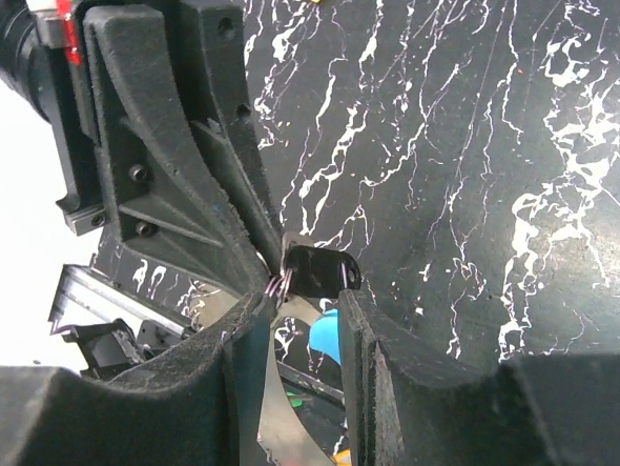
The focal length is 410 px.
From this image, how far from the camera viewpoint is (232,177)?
0.167 meters

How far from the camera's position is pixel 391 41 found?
42.7cm

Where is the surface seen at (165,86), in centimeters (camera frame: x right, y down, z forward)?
(-5.0, -5.0, 14.4)

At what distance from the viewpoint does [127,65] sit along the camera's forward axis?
133mm

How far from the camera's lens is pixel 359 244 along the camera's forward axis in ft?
1.326

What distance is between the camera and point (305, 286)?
0.174 metres

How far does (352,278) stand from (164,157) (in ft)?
0.316

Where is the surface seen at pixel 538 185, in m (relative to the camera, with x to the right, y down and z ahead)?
(0.184, -0.038, 0.330)

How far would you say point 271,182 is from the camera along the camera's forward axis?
1.564 ft

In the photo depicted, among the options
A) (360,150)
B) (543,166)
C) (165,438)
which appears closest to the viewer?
(165,438)

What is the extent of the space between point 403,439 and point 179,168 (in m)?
0.117

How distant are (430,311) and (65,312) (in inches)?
23.02

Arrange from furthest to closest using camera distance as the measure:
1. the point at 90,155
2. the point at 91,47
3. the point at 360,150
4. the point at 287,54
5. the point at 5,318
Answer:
the point at 5,318 > the point at 287,54 > the point at 360,150 > the point at 90,155 > the point at 91,47

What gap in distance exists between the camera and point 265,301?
150mm

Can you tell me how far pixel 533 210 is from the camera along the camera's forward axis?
329mm

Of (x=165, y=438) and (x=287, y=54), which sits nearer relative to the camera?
(x=165, y=438)

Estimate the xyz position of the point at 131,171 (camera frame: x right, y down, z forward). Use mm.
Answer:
(-71, -24, 165)

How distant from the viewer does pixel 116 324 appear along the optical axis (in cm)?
40.8

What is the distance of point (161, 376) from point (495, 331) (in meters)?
0.314

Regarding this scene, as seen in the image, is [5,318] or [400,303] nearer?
[400,303]

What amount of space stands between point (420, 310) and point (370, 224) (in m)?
0.095

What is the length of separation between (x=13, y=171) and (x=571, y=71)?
0.667 m

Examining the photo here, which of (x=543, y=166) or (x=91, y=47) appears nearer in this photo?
(x=91, y=47)
